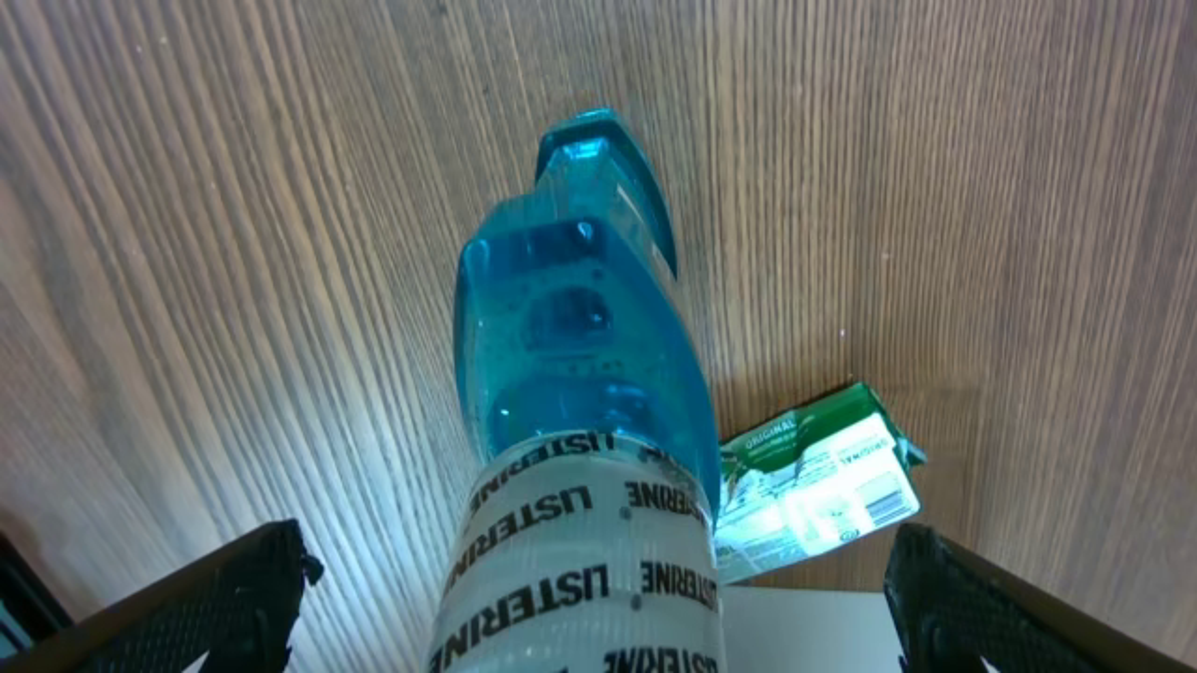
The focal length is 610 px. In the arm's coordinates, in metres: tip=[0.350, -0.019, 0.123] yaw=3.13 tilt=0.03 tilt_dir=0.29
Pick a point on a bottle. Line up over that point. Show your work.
Bottle: pixel (580, 586)
Going straight down, the gripper lands at: (607, 262)
Offset right in the image ≈ 0.000 m
Offset up in the image ≈ 0.027 m, after correcting for the viewing angle (in raw pixels, the point is below the landing spot)
Image right, in the arm's axes = (cos(yaw), sin(yaw)) = (cos(3.13), sin(3.13)) = (-1.000, 0.012)
Image up, in the arm's axes = (-sin(yaw), cos(yaw)) = (-0.012, -1.000)
Move = offset right × image right + offset up × image up = 0.000 × (-1.000, 0.012) + 0.027 × (-0.012, -1.000) = (0.000, -0.027) m
Goal = tip + move = (0.350, -0.019) + (0.000, -0.027) = (0.350, -0.046) m
Length of the move = √(0.000² + (-0.027)²) = 0.027 m
Already lined up (within 0.02 m)? 0.027 ≥ 0.02, so no
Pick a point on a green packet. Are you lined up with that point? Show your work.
Green packet: pixel (816, 468)
Going straight down, the gripper lands at: (607, 262)
Offset right in the image ≈ 0.076 m
Offset up in the image ≈ -0.064 m
Image right, in the arm's axes = (cos(yaw), sin(yaw)) = (cos(3.13), sin(3.13)) = (-1.000, 0.012)
Image up, in the arm's axes = (-sin(yaw), cos(yaw)) = (-0.012, -1.000)
Move = offset right × image right + offset up × image up = 0.076 × (-1.000, 0.012) + (-0.064) × (-0.012, -1.000) = (-0.075, 0.065) m
Goal = tip + move = (0.350, -0.019) + (-0.075, 0.065) = (0.275, 0.046) m
Length of the move = √((-0.075)² + 0.065²) = 0.099 m
Lined up (within 0.02 m)? 0.099 ≥ 0.02, so no
